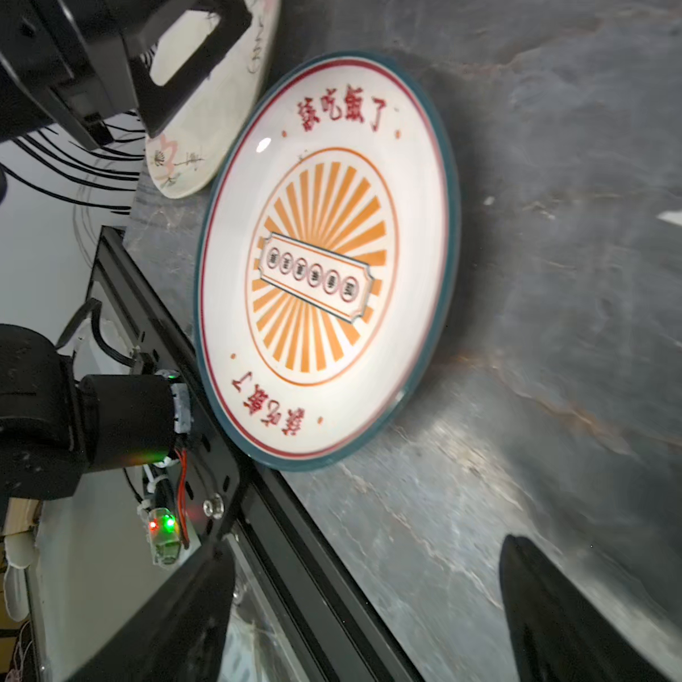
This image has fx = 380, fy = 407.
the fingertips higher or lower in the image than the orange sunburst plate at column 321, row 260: Lower
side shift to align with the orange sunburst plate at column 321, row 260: Left 3 centimeters
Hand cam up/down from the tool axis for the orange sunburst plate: Up
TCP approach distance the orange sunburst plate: 15 centimeters
